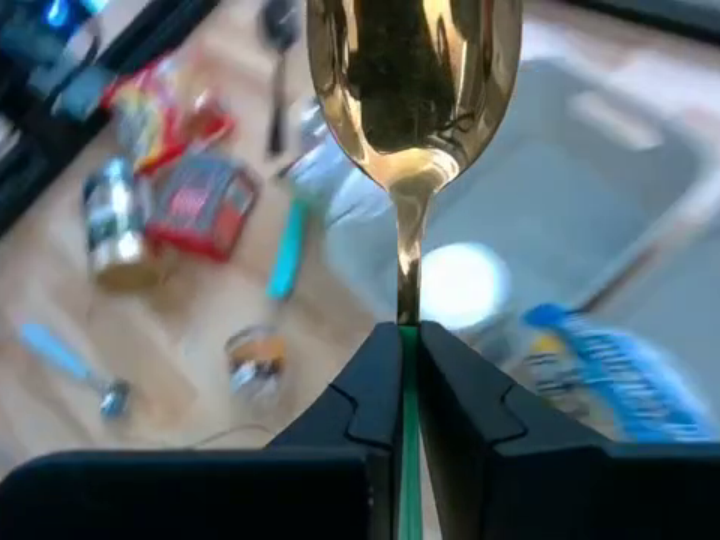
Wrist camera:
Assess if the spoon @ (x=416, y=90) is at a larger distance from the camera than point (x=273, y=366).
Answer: No.
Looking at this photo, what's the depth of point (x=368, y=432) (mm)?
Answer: Estimated at 61 mm.
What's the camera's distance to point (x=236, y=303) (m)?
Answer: Roughly 0.409 m.
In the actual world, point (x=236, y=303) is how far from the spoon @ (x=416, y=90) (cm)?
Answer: That's roughly 33.7 cm.
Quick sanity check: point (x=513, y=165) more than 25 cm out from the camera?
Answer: Yes.
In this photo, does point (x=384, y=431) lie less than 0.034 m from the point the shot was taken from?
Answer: No.
